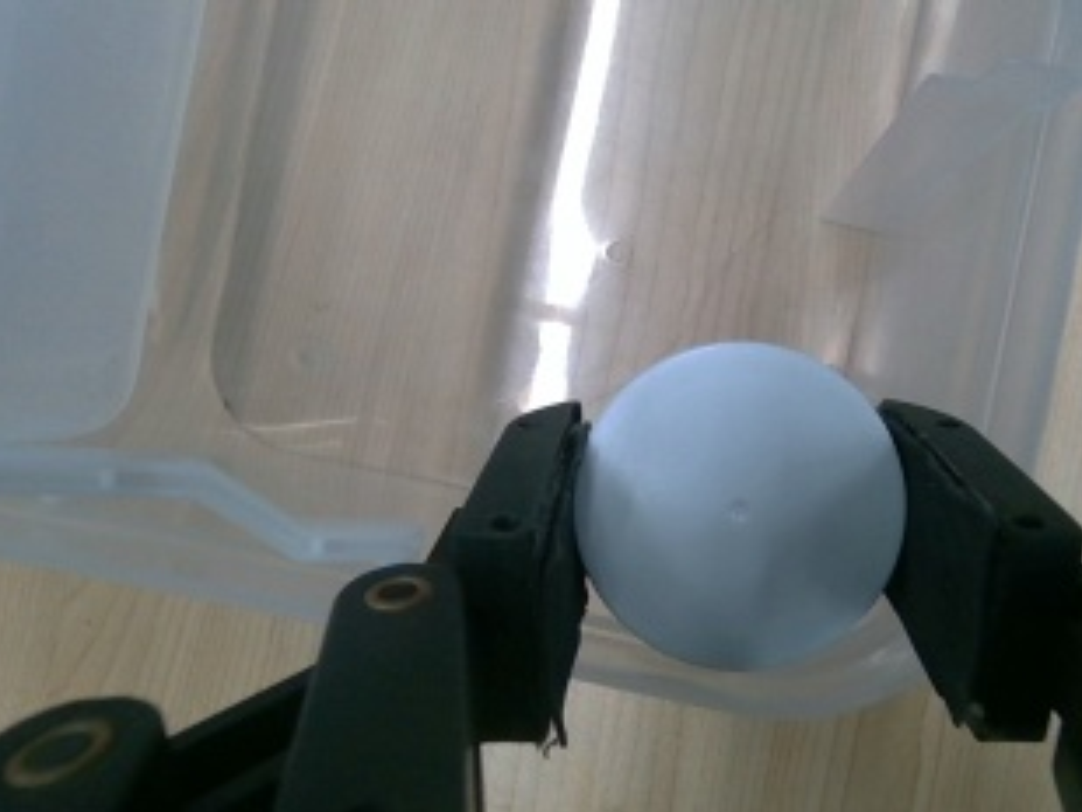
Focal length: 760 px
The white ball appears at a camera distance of 8.5 cm.
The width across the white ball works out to 3.9 cm.
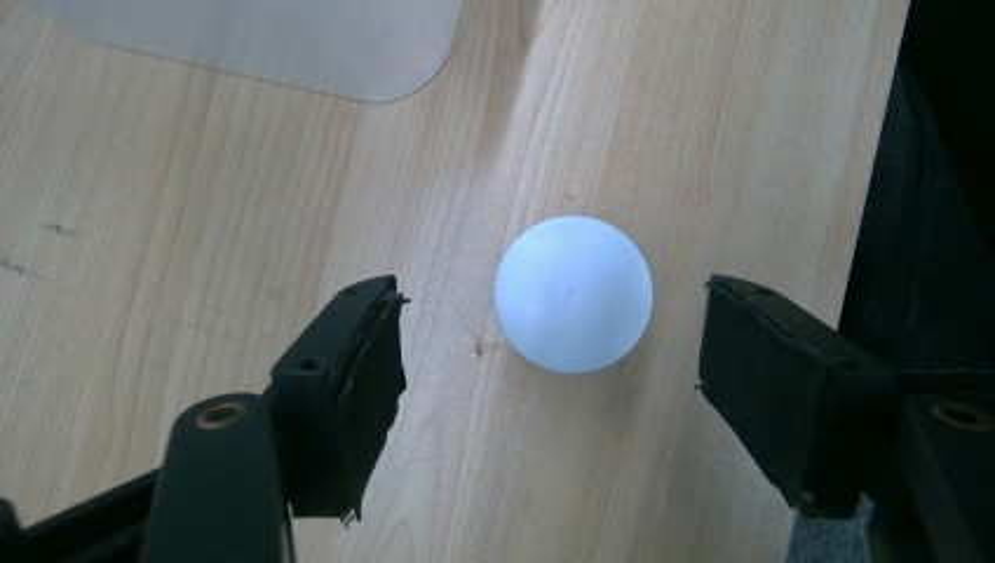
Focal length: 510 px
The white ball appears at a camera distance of 12.8 cm.
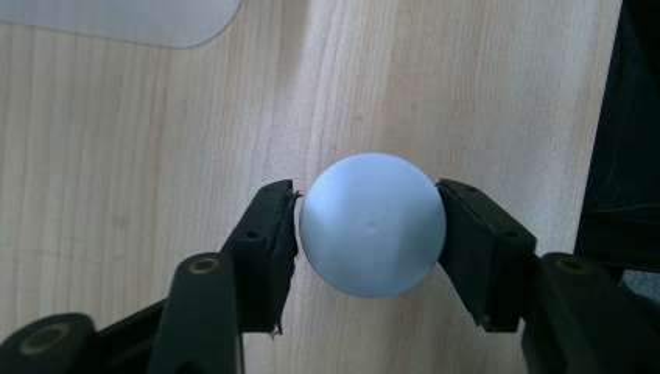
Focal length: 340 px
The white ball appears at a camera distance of 8.8 cm.
